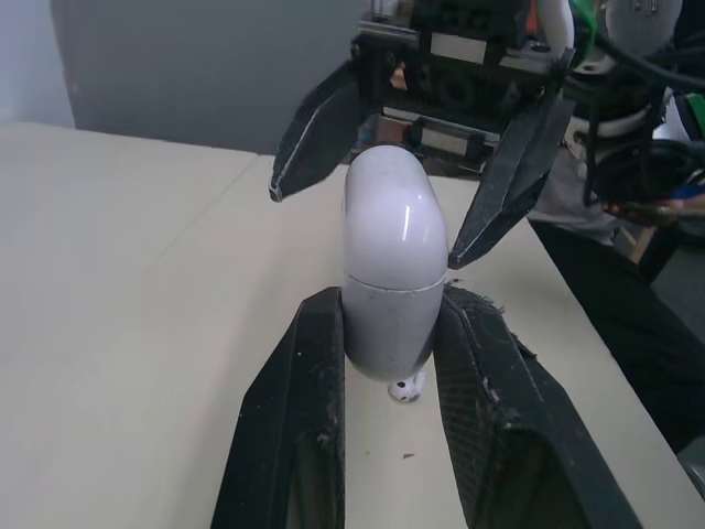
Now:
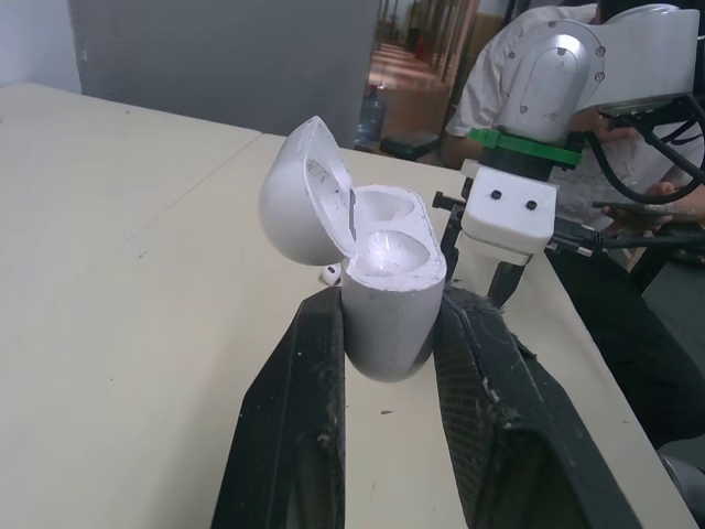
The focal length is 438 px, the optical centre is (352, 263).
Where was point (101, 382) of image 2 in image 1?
[119, 442]
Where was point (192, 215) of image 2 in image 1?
[196, 250]
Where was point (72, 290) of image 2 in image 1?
[82, 343]
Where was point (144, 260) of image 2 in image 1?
[152, 304]
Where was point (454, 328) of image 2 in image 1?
on the gripper
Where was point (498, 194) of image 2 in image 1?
moved
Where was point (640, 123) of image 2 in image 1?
moved
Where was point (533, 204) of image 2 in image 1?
moved
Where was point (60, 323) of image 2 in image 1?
[72, 380]
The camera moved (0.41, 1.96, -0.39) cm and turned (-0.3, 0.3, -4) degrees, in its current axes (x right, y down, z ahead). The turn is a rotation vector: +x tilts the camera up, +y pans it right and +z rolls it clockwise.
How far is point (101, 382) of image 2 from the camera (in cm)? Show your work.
In image 1: (119, 442)
Lens distortion: small
Corrected for the turn = (119, 442) rotated by (0.3, -0.3, 4) degrees = (105, 423)
Disparity in y = 423 - 382 = 41 px
Pixels from centre = 423 - 263 = 160 px
Depth = (focal length * move down - pixels from centre * move ahead) / disparity = (438 * 1.96 - 160 * (-0.39)) / 41 = (858.48 - (-62.4)) / 41 = 920.88 / 41 = 22.5 cm
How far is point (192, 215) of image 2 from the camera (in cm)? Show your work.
In image 1: (196, 250)
Lens distortion: small
Corrected for the turn = (196, 250) rotated by (0.3, -0.3, 4) degrees = (195, 237)
Disparity in y = 237 - 215 = 22 px
Pixels from centre = 237 - 263 = -26 px
Depth = (focal length * move down - pixels from centre * move ahead) / disparity = (438 * 1.96 - (-26) * (-0.39)) / 22 = (858.48 - 10.14) / 22 = 848.34 / 22 = 38.6 cm
